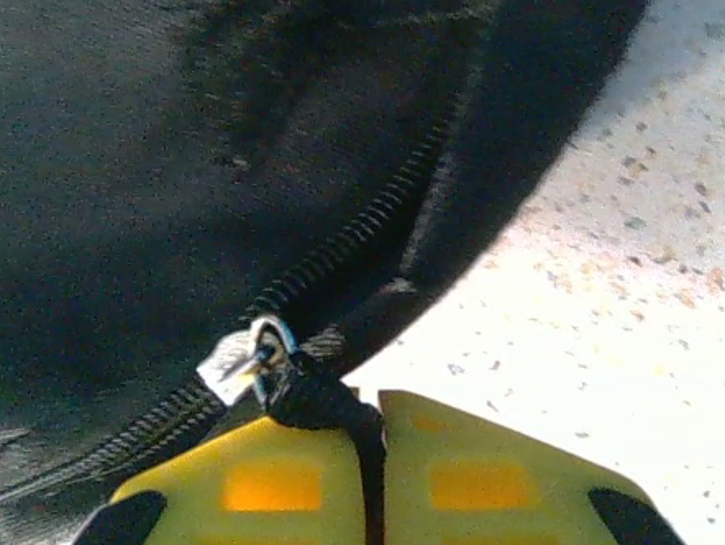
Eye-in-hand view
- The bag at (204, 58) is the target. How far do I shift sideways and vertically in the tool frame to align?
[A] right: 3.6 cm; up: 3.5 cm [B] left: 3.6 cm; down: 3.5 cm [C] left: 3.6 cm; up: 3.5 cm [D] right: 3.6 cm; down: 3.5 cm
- [C]
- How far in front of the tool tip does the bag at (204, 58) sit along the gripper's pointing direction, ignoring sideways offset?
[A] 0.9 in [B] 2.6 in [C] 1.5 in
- [B]
